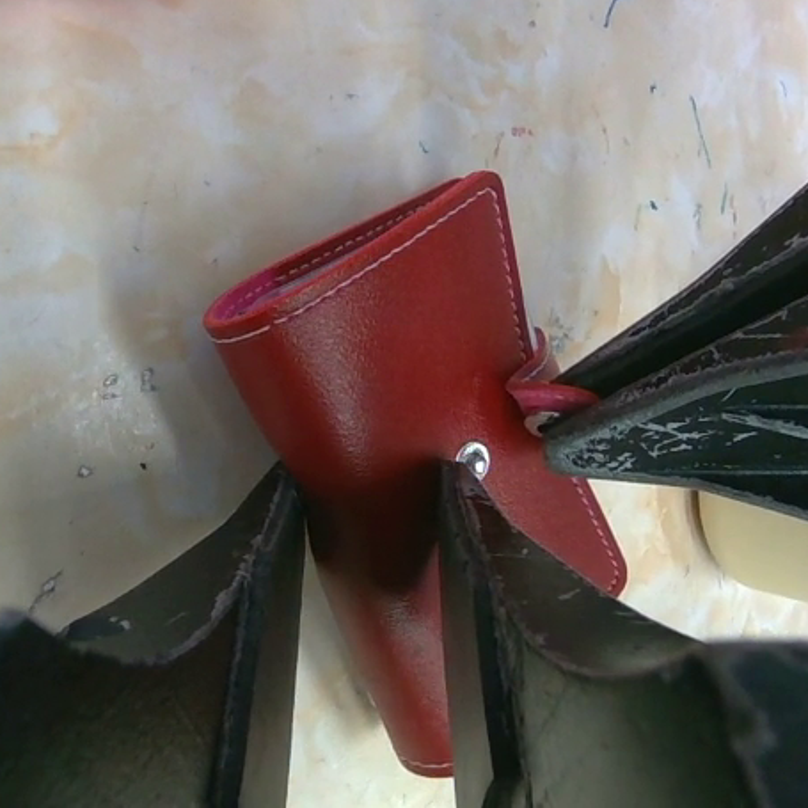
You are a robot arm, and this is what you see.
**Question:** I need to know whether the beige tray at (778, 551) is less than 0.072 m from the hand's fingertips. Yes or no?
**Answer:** No

